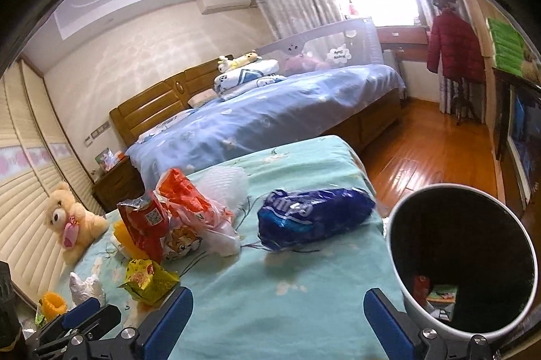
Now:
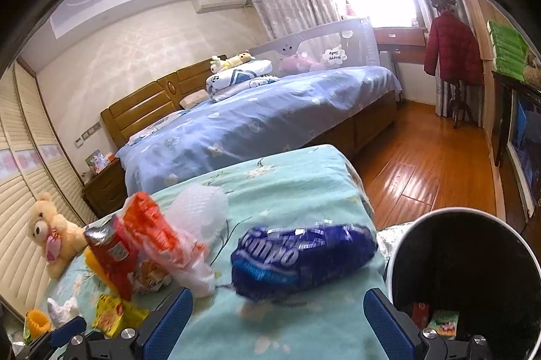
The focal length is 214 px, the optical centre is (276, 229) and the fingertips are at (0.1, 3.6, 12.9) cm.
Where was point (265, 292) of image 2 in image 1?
[285, 240]
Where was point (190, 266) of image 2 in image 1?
[220, 227]
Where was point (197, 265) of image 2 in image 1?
[225, 227]
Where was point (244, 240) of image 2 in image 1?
[269, 197]
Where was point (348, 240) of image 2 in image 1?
[350, 197]
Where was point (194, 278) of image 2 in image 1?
[223, 237]
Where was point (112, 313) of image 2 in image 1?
[142, 273]
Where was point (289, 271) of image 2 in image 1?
[306, 221]
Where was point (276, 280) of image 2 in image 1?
[295, 229]
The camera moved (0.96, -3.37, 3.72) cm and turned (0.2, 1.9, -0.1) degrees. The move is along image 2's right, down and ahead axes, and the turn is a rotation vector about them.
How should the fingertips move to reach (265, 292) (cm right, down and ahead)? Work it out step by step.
In image 1: (285, 240)
Lens distortion: small
With the camera's turn undone = (285, 240) rotated by (-0.2, -1.9, 0.1) degrees = (278, 241)
Disparity in y = 241 − 292 = -51 px
Pixels from centre = 241 − 229 = 12 px
Depth = (focal length × move down − pixels from centre × move ahead) ÷ disparity = (214 × (-3.37) − 12 × 3.72) ÷ (-51) = (-721.18 − 44.64) ÷ (-51) = -765.82 ÷ (-51) = 15.0 cm
Right of the camera ≈ -0.8 cm
Down from the camera ≈ 4.6 cm
Offset = (right, down, depth) − fingertips = (-0.8, 4.6, 15.0) − (0.1, 3.6, 12.9) = (-0.9, 1.0, 2.1) cm
Is that point where the fingertips would close? no
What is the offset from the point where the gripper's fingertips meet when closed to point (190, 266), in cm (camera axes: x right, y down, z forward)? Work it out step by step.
In image 1: (220, 227)
Lens distortion: too large to triangulate
Depth ≈ 17.4 cm
Right of the camera ≈ -7.5 cm
Down from the camera ≈ 3.2 cm
Offset = (right, down, depth) − fingertips = (-7.5, 3.2, 17.4) − (0.1, 3.6, 12.9) = (-7.6, -0.4, 4.5) cm
Is that point where the fingertips would close? no
